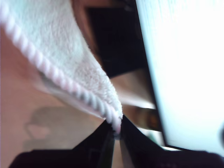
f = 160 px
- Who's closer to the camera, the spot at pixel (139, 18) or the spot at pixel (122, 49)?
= spot at pixel (139, 18)
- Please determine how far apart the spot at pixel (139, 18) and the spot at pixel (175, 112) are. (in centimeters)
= 20.8
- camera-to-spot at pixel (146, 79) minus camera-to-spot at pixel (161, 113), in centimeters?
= 16.4
